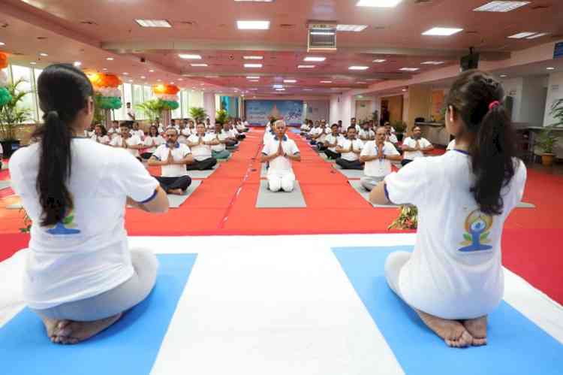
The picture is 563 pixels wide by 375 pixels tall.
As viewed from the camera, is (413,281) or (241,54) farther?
(241,54)

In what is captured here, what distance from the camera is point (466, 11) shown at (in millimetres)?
7410

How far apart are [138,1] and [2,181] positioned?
4394 mm

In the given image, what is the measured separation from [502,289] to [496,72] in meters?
12.8

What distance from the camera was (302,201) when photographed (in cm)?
613

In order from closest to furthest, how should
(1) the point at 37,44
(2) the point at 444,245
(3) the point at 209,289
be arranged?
1. (2) the point at 444,245
2. (3) the point at 209,289
3. (1) the point at 37,44

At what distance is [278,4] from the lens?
23.0 feet

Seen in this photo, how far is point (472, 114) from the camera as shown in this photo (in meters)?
1.88

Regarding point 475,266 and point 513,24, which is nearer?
point 475,266

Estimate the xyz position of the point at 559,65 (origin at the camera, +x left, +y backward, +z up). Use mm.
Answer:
(-7748, -10828, 3409)

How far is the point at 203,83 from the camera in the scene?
75.3ft

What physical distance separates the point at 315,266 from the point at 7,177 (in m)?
8.04

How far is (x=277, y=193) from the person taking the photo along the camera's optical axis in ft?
21.9

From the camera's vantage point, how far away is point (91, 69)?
48.9 ft

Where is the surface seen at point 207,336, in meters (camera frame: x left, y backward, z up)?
(0.42, -2.21, -0.84)

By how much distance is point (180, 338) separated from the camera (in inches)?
85.6

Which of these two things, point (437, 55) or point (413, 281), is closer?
point (413, 281)

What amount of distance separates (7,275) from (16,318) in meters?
0.84

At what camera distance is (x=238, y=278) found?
296 centimetres

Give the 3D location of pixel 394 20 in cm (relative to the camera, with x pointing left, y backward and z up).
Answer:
(-237, -815, 349)

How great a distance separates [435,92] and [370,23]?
15.8 meters

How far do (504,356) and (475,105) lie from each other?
1301 millimetres

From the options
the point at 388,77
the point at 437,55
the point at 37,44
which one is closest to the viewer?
the point at 37,44
